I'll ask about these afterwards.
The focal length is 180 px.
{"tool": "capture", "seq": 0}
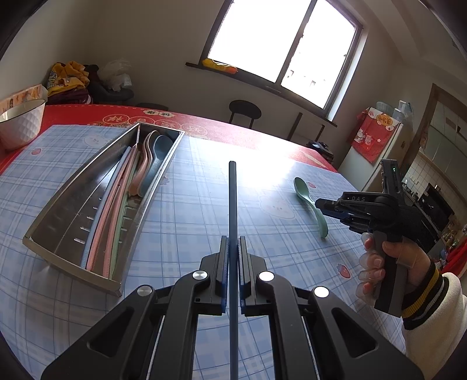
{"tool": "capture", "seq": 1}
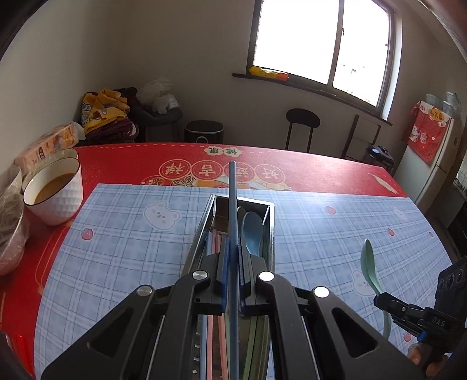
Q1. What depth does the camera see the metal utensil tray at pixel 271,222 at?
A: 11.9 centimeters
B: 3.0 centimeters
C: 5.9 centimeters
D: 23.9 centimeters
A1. D

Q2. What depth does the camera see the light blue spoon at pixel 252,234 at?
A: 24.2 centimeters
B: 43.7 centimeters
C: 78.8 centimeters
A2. A

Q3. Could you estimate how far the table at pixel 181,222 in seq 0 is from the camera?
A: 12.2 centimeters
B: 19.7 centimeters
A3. B

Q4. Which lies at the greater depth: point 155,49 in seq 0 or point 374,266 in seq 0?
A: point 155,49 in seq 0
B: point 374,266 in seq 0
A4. A

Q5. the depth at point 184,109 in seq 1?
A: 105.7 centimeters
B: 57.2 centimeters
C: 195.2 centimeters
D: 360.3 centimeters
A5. A

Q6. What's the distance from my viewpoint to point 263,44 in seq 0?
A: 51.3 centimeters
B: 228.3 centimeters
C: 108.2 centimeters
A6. C

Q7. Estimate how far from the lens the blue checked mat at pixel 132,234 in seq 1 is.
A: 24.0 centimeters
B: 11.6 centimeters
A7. A

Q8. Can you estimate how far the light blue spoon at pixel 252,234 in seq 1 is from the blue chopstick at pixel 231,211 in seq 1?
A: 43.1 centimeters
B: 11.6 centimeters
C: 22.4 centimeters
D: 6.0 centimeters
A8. B

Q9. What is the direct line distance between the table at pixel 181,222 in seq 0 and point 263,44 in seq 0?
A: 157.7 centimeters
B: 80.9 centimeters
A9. A

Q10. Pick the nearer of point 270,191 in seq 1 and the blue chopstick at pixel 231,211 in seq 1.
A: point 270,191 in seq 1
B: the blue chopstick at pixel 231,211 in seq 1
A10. B

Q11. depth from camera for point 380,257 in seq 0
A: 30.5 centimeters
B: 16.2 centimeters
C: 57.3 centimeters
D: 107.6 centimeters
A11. B

